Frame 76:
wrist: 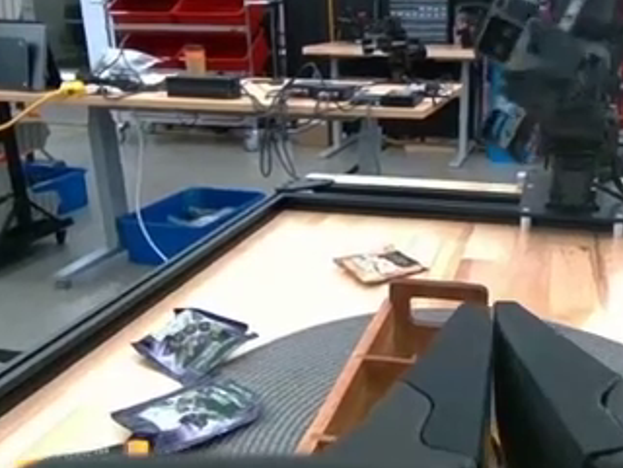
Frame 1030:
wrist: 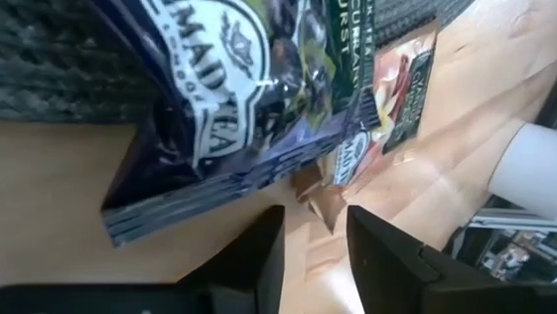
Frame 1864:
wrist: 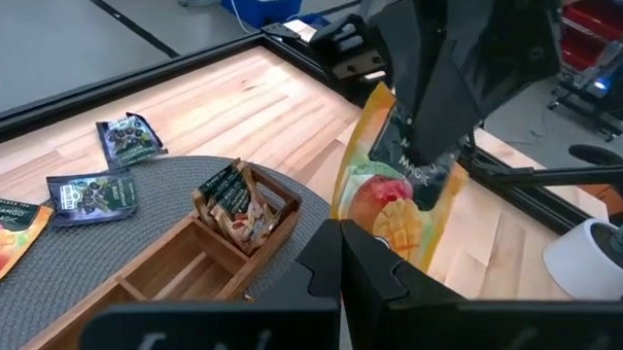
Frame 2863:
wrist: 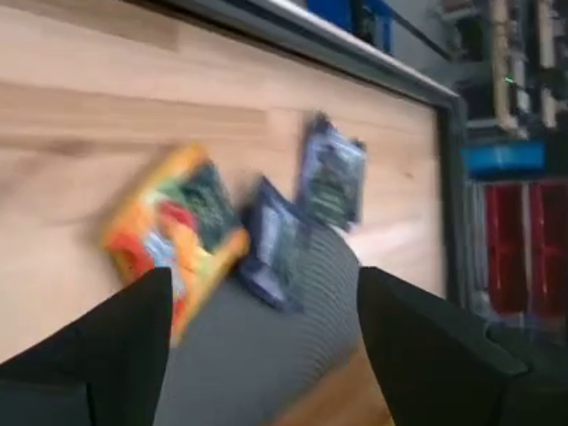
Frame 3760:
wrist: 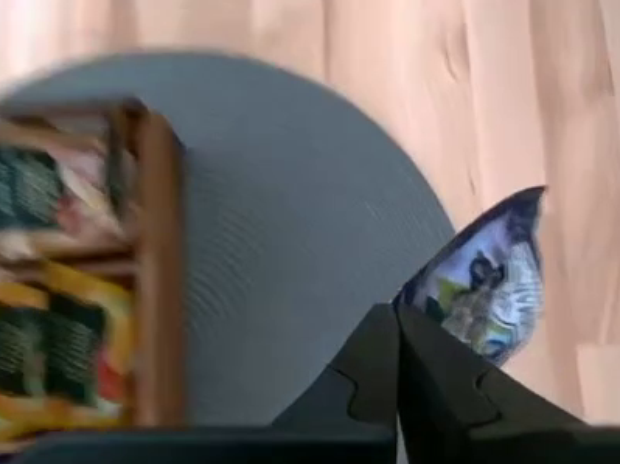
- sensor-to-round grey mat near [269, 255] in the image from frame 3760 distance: 29.4cm
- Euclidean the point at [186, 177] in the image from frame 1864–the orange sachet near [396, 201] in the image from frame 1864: 32.2cm
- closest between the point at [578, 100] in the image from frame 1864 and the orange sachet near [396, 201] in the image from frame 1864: the orange sachet near [396, 201] in the image from frame 1864
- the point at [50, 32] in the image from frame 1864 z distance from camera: 183.0cm
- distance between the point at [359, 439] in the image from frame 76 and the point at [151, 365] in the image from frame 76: 45.3cm
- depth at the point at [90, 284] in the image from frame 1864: 28.6cm
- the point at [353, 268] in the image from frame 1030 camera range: 9.6cm
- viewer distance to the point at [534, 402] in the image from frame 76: 7.5cm
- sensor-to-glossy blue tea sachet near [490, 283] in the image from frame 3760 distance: 12.7cm
